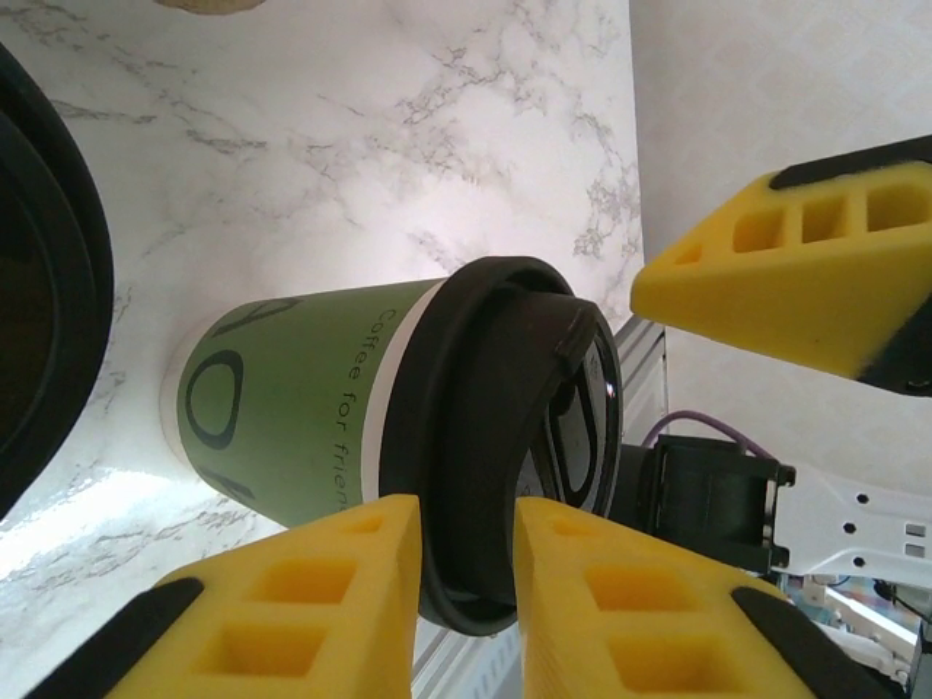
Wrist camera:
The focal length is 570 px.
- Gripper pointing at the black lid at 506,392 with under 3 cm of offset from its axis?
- Yes
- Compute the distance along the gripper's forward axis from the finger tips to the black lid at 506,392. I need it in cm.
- Approx. 2 cm
